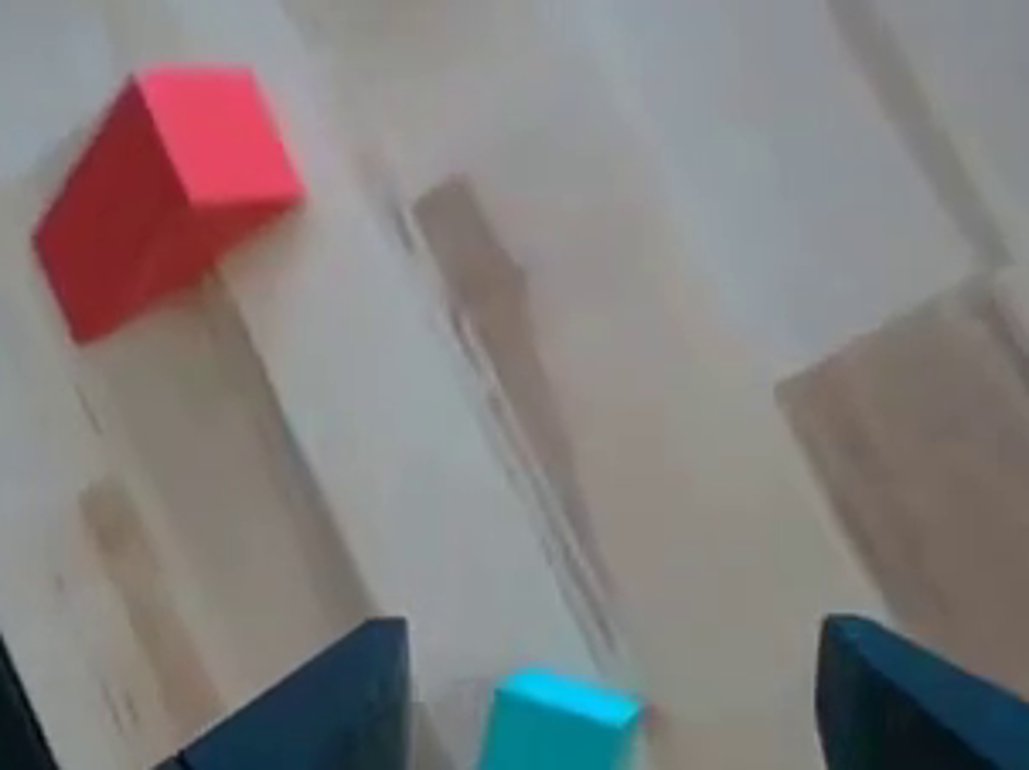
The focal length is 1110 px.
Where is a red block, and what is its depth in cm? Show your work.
Pixel: (178, 182)
Endpoints: (109, 114), (202, 273)
Apparent size = sqrt((202 - 109)^2 + (273 - 114)^2) = 184 px
Actual size ≈ 3.4 cm
Distance from the camera = focal length * actual size / apparent size = 1110 * 3.4 / 184 = 20.5 cm
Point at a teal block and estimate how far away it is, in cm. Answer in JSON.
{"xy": [563, 724], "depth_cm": 19.8}
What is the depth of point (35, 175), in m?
0.244
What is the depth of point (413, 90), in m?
0.211
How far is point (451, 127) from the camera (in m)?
0.208
